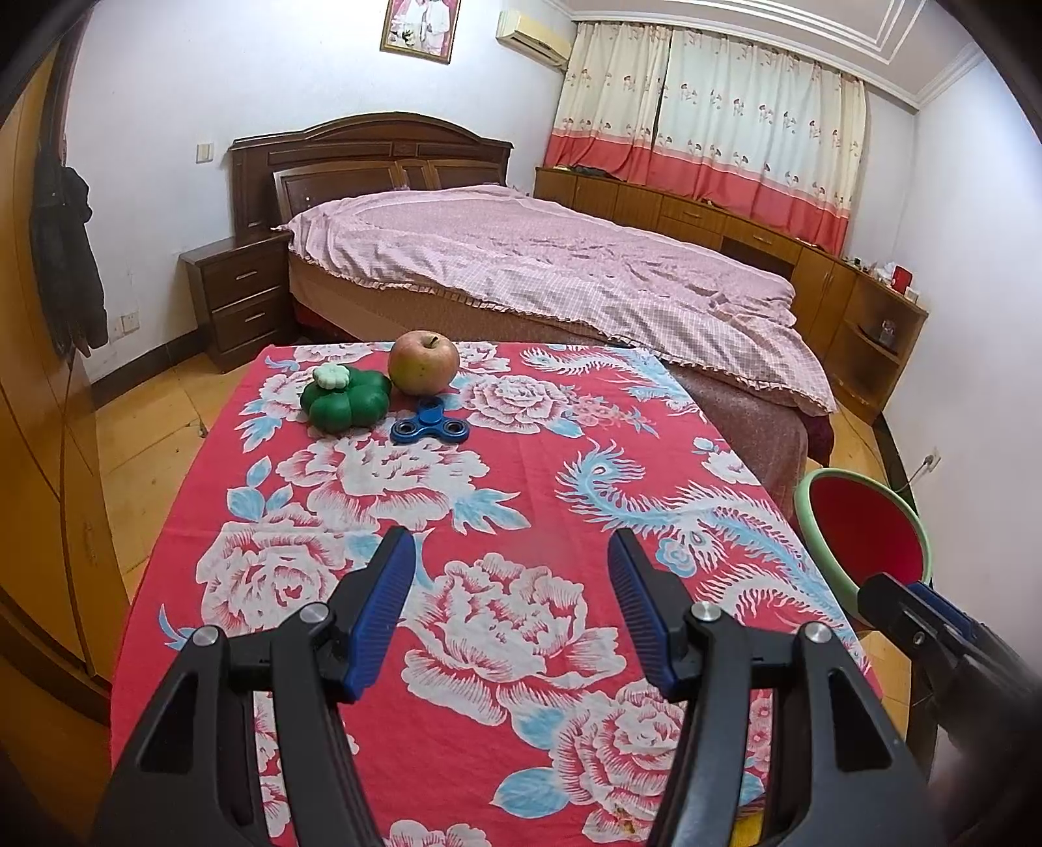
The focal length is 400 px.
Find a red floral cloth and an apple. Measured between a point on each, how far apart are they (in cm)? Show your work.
Red floral cloth: pixel (512, 718), depth ~ 18.1 cm
Apple: pixel (424, 359), depth ~ 37.3 cm
Offset in the image plane ~ 24.3 cm
Depth offset = 37.3 - 18.1 = 19.2 cm
Total distance = sqrt(offset in the image plane**2 + depth offset**2) = sqrt(24.3**2 + 19.2**2) = 31.0 cm
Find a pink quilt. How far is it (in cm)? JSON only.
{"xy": [454, 242], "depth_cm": 115.2}
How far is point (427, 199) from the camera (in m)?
1.756
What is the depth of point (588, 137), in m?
2.694
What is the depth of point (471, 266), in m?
1.051
